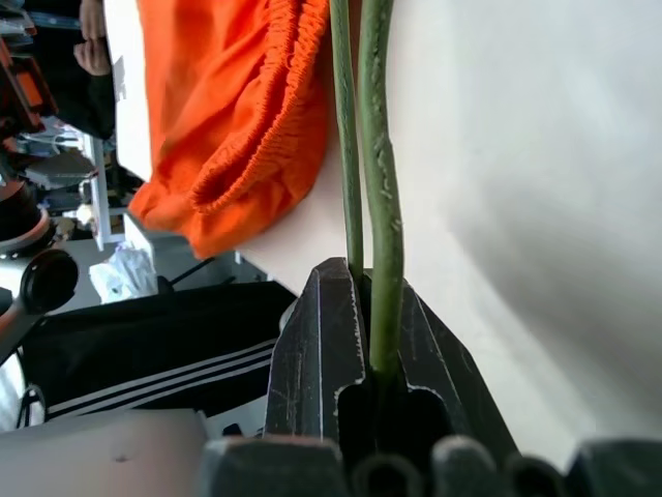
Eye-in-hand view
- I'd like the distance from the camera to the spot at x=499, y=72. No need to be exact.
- The depth is 12cm.
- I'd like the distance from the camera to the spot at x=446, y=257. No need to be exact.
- The depth is 14cm.
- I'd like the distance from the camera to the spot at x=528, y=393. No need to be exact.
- The depth is 12cm.
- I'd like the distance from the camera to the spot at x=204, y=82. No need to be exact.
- The depth is 23cm.
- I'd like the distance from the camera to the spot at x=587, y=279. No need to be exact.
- The depth is 10cm.
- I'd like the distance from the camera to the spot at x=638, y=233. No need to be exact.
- The depth is 9cm.
